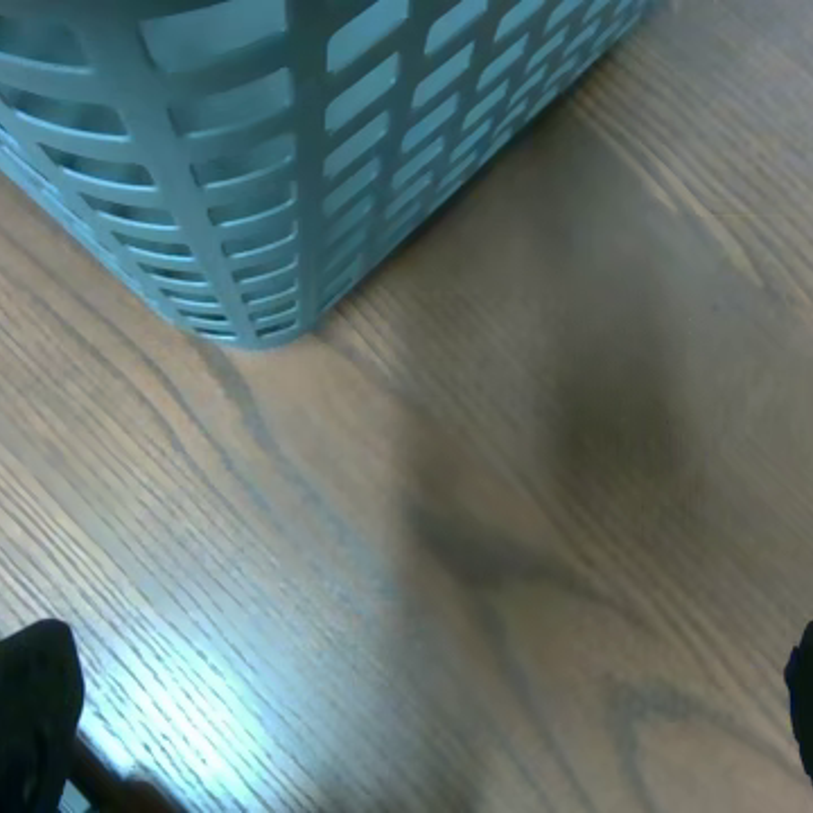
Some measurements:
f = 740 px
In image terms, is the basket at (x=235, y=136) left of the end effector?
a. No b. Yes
b.
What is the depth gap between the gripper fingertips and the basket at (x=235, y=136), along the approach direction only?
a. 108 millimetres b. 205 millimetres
a.
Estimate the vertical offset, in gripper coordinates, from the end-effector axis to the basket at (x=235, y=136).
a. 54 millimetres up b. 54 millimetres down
a.
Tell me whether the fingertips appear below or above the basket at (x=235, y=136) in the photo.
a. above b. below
b.
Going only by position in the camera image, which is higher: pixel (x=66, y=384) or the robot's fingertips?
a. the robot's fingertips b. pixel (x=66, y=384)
b.
